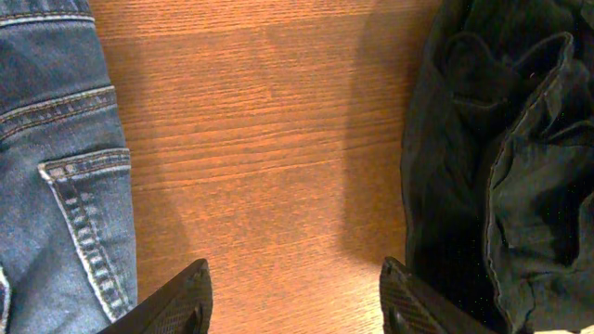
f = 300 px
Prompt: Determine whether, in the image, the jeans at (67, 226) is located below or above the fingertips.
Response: Above.

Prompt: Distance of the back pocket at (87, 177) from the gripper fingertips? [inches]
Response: 5.4 in.

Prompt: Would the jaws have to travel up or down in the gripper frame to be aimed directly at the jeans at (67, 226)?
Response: Down.

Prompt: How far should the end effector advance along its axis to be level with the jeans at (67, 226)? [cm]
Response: 5.7 cm.

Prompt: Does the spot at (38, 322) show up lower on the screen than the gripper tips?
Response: Yes.

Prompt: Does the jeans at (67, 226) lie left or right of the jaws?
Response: Left.

